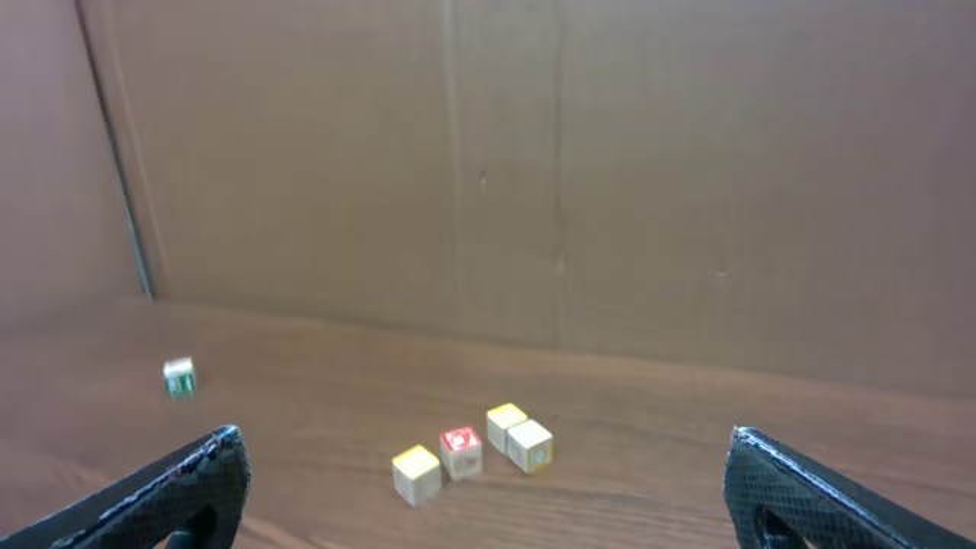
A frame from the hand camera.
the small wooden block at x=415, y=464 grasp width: 4.2 centimeters
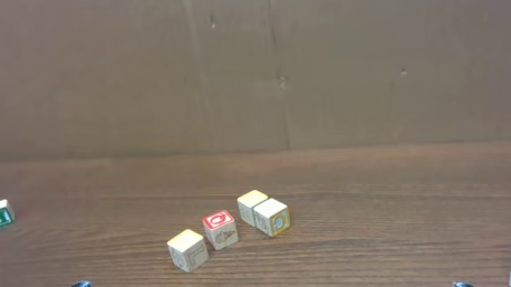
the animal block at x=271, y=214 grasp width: 4.0 centimeters
